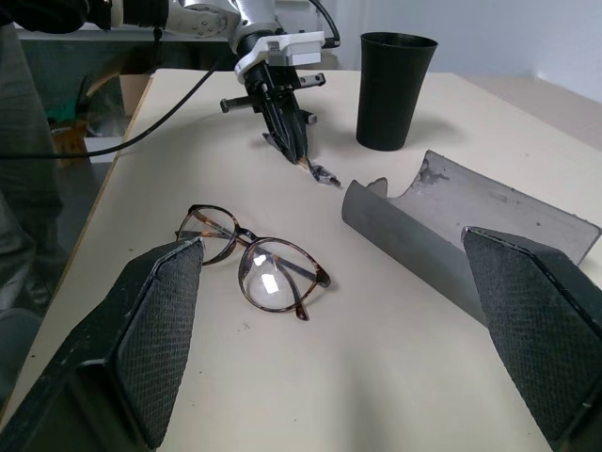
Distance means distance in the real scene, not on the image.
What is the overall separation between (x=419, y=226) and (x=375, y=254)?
4.2cm

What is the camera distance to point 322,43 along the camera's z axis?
1.150ft

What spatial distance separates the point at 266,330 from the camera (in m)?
0.223

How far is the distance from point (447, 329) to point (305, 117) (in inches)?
13.22

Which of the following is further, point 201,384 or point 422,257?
point 422,257

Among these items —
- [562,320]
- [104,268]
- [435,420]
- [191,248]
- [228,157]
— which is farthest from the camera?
[228,157]

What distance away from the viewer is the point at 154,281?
0.228ft

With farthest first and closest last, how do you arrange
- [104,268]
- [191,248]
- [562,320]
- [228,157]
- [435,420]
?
[228,157] > [104,268] > [435,420] > [191,248] > [562,320]

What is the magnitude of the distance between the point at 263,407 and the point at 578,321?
15.8 centimetres

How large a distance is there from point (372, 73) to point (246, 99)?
137mm

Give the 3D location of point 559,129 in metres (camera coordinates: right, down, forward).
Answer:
(0.377, -0.137, 0.527)

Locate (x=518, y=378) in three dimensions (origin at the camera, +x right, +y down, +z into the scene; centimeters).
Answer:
(4.7, 3.2, 7.7)

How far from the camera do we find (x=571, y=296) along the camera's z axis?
2.51 inches

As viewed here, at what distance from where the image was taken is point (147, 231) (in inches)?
11.60

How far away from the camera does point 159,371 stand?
0.069m

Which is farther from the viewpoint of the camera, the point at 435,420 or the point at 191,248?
the point at 435,420

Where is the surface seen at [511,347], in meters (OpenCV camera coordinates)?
(0.047, 0.027, 0.080)

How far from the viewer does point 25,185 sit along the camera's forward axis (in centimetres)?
83.4

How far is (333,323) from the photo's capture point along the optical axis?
0.229m

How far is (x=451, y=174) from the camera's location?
33.2 centimetres

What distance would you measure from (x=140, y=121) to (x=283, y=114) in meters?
0.196

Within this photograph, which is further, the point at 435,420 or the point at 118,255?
the point at 118,255

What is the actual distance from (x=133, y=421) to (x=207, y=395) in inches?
5.47
